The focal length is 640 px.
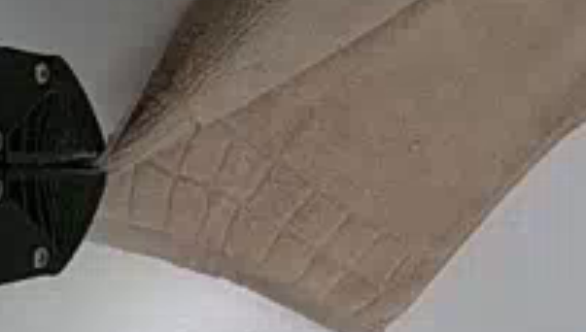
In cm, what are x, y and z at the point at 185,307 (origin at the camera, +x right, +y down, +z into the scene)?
(-6.1, 8.0, 36.0)

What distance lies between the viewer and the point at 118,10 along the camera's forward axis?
0.935 ft

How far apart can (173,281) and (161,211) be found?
4.8 cm

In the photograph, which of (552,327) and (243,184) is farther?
(552,327)

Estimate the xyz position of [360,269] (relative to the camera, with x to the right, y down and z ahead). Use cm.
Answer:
(4.2, 6.4, 39.3)

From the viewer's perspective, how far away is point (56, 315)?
33.3 cm

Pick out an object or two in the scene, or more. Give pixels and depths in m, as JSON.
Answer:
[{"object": "towel", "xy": [447, 77], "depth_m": 0.359}]

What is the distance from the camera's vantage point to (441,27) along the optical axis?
34.6 centimetres

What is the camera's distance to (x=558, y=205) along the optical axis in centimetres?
43.7

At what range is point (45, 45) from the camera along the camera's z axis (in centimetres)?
28.1

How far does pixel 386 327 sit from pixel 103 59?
255 mm

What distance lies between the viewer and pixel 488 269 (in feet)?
1.44

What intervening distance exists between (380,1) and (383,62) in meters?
0.04

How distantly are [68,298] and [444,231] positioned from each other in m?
0.23

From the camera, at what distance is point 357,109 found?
350mm

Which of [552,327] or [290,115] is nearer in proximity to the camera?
[290,115]

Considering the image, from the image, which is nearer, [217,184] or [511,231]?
[217,184]

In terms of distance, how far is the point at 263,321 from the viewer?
15.20 inches
